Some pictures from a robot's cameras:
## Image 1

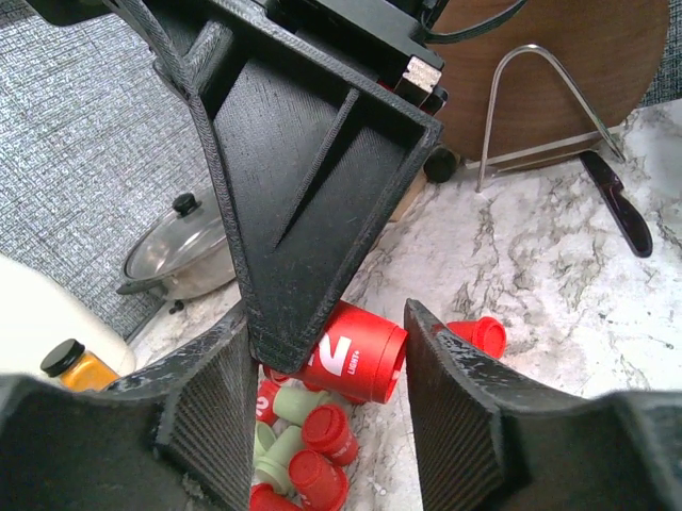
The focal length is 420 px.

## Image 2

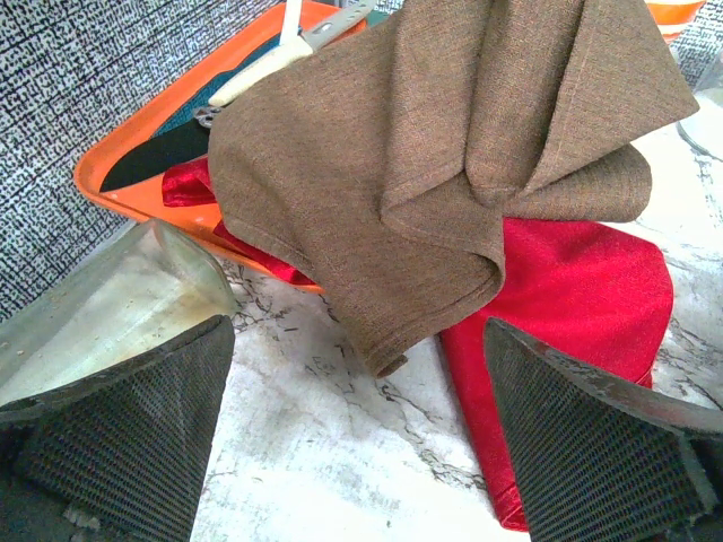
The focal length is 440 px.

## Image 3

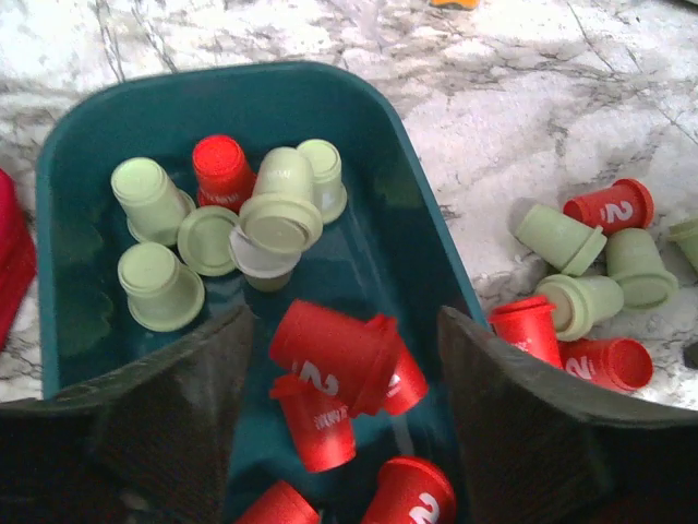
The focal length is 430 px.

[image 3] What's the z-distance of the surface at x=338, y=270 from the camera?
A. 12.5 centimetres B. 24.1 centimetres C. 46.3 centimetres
B. 24.1 centimetres
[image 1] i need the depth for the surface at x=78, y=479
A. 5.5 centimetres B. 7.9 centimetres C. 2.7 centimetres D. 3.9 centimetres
D. 3.9 centimetres
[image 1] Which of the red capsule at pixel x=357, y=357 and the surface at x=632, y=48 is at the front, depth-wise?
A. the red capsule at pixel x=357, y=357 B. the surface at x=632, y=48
A. the red capsule at pixel x=357, y=357
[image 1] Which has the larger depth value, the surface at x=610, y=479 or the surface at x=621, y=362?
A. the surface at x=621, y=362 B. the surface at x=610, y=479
A. the surface at x=621, y=362
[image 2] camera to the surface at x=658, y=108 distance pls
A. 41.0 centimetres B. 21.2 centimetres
B. 21.2 centimetres
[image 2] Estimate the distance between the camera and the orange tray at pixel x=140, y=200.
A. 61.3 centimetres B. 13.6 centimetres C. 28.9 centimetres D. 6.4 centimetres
C. 28.9 centimetres
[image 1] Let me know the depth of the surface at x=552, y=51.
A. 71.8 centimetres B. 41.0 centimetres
B. 41.0 centimetres
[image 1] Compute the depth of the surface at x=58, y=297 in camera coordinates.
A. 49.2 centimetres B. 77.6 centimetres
A. 49.2 centimetres
